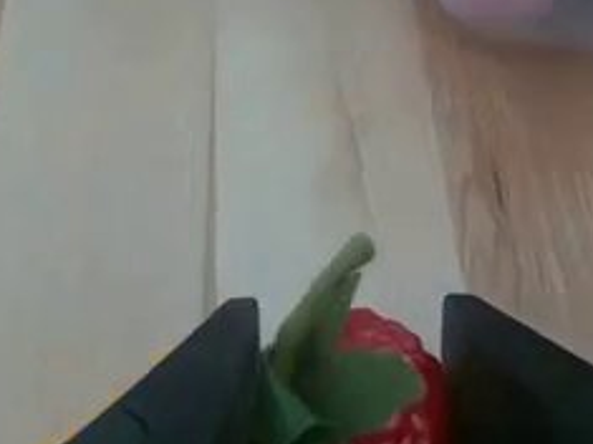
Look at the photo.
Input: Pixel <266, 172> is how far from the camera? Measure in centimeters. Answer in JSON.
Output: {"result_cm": 15.4}
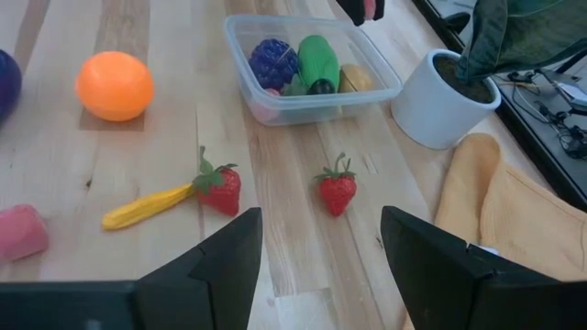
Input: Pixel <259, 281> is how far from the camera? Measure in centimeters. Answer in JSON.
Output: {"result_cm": 21.1}
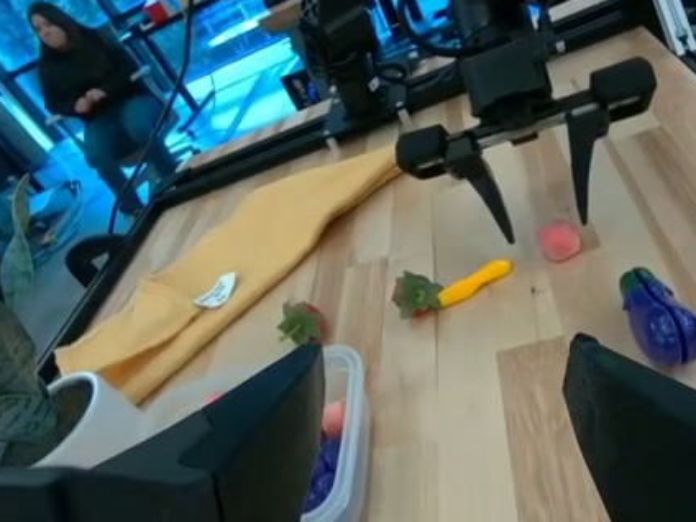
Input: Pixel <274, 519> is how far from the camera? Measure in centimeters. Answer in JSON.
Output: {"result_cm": 7.7}
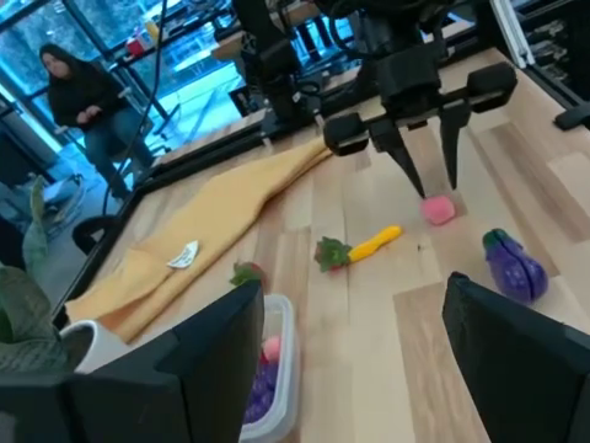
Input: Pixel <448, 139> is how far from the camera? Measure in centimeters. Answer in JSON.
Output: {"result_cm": 37.8}
